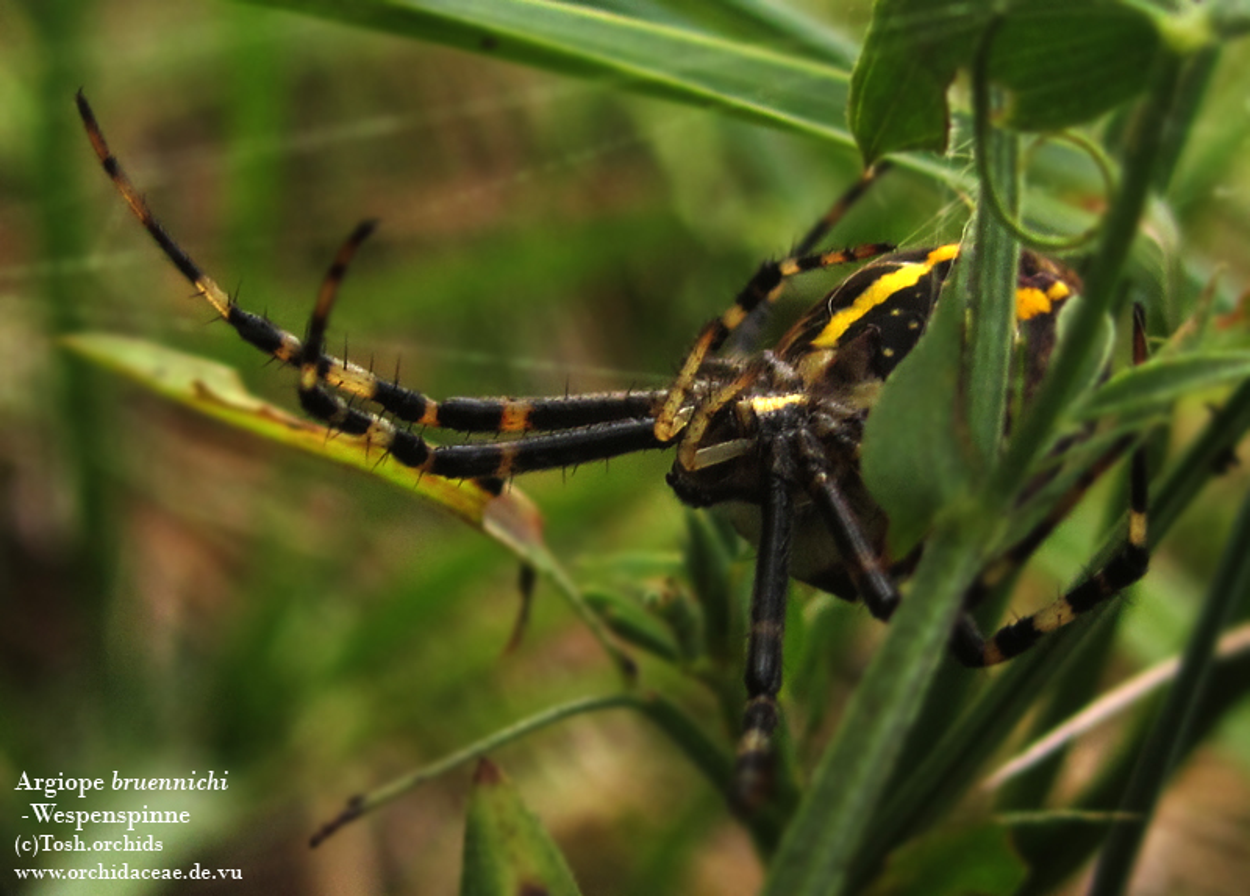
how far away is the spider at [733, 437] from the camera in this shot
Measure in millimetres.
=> 68 millimetres.
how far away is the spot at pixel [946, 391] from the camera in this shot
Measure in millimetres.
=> 48 millimetres.
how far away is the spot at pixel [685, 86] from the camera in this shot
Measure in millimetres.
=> 63 millimetres.
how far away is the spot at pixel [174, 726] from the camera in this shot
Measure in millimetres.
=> 89 millimetres.
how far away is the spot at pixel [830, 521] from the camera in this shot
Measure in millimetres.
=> 65 millimetres.
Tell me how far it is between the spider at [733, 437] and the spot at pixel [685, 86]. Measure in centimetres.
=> 1.4 centimetres.
